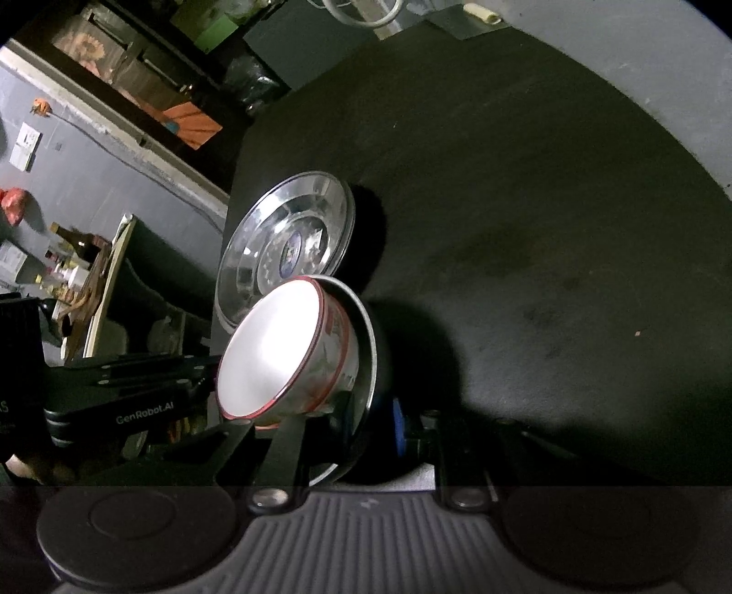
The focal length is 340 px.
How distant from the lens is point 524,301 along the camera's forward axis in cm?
19.1

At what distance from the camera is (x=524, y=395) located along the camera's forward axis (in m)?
0.171

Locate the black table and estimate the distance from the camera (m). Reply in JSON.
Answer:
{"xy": [526, 229], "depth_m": 0.207}

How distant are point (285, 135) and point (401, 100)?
20.7cm

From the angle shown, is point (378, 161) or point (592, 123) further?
point (378, 161)

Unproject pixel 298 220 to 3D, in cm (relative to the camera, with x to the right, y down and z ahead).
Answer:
(-6.8, -9.0, 31.4)

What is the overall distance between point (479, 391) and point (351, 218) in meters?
0.152

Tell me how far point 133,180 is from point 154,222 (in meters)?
0.185

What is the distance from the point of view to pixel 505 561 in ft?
0.123

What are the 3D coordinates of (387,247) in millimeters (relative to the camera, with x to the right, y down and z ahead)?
(13, -53, 264)

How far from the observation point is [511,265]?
0.668 ft

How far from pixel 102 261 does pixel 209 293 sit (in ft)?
1.735

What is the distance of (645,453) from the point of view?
0.397ft

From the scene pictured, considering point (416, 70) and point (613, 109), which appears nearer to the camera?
point (613, 109)

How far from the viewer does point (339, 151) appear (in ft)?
1.179

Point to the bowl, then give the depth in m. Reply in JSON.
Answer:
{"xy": [270, 352], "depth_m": 0.167}

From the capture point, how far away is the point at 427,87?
331mm

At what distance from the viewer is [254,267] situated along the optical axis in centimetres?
32.2

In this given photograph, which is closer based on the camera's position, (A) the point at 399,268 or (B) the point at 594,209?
(B) the point at 594,209
